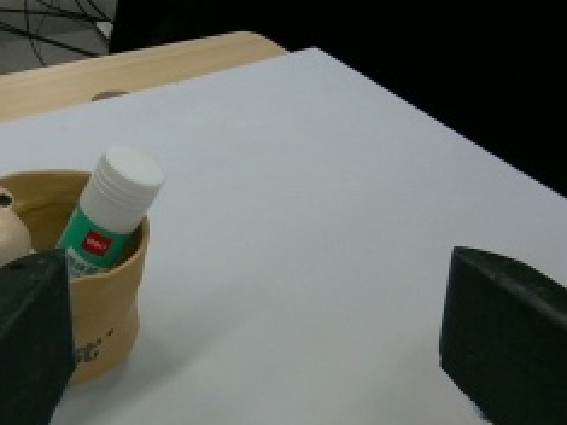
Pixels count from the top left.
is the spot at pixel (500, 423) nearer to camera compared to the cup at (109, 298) Yes
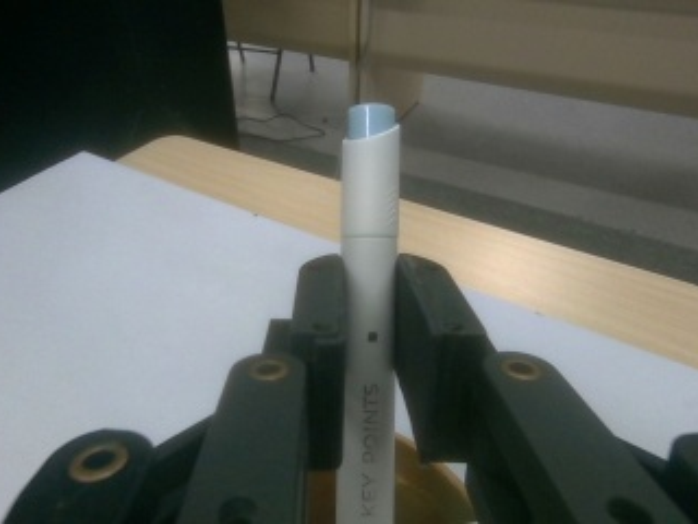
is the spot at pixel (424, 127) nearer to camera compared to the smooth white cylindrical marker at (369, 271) No
